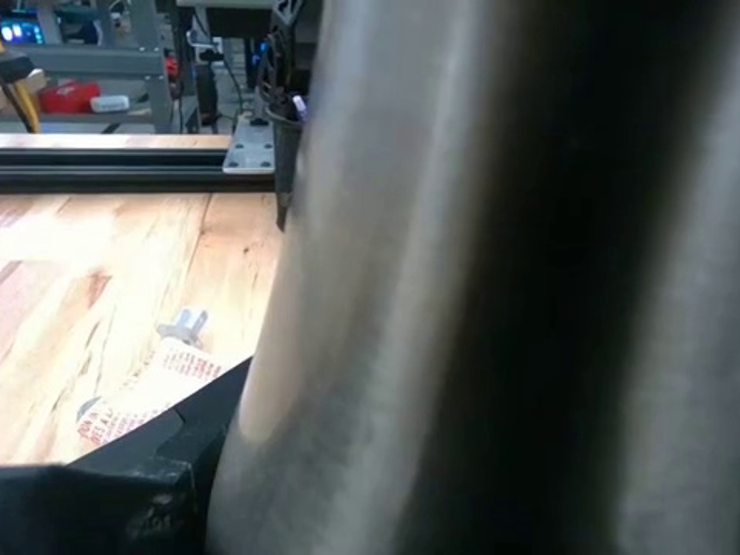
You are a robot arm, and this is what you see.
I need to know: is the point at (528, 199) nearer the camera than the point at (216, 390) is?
Yes.
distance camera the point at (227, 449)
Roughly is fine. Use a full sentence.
Judging by eye, the point at (227, 449) is 0.07 m from the camera.
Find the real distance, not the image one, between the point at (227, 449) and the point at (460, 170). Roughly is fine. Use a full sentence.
Going straight from the point at (227, 449) to the point at (460, 170) covers 0.05 m.
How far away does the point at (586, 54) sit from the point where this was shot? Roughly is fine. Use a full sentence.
The range from the camera to the point at (586, 54) is 0.04 m.
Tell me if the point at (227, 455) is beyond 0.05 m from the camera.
Yes.
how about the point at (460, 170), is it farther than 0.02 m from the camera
Yes.
